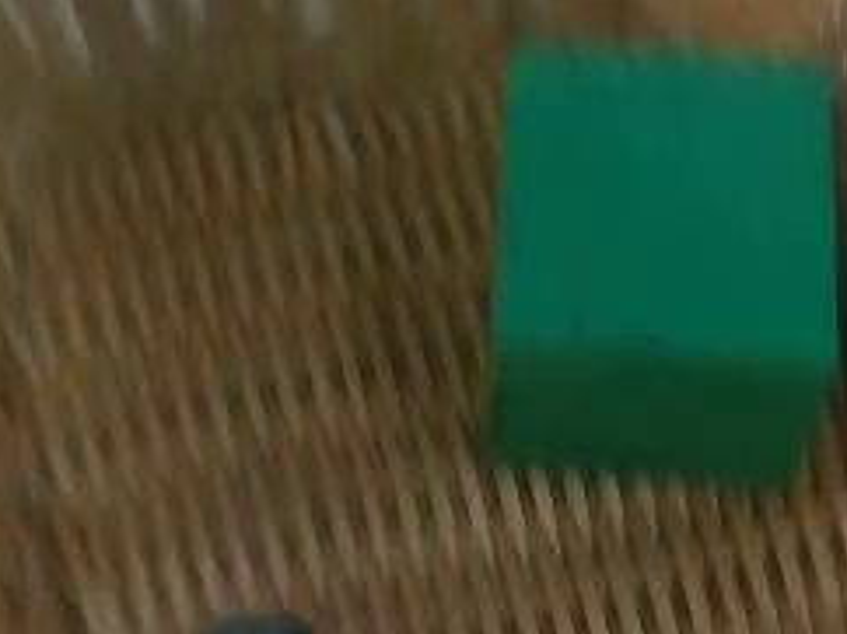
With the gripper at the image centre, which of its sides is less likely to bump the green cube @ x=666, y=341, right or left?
left
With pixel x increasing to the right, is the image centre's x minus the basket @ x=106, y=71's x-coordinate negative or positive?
positive
